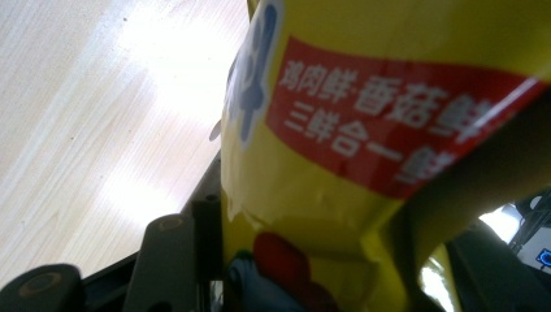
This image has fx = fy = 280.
**Question:** Could you work out the distance between the bag at pixel <363, 130> and the spot at pixel <81, 124>, in inches?
**Answer:** 9.2

**Question:** the spot at pixel <150, 150> or the spot at pixel <190, 271> nearer to camera
**Answer:** spot at pixel <190, 271>

**Question:** Estimate how far from the lens the bag at pixel <363, 130> is. Answer in inches.
**Answer:** 1.9

**Question:** How much more distant than the spot at pixel <96, 29> is the spot at pixel <81, 124>, in inches?
**Answer:** 1.4

**Question:** At what distance from the camera does the spot at pixel <51, 207> appear, in inches?
**Answer:** 9.5

